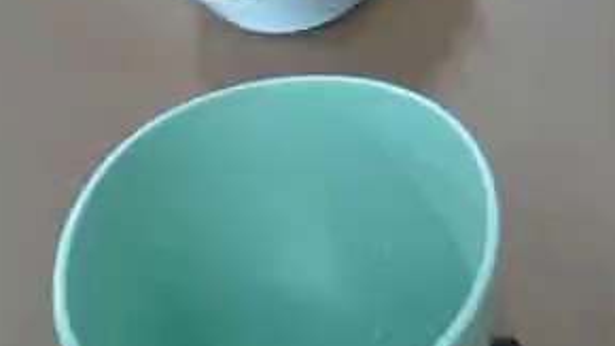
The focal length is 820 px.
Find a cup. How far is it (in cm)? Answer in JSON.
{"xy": [270, 289], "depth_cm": 16.7}
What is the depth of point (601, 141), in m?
0.306
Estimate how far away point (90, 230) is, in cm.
12.9
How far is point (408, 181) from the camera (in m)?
0.146
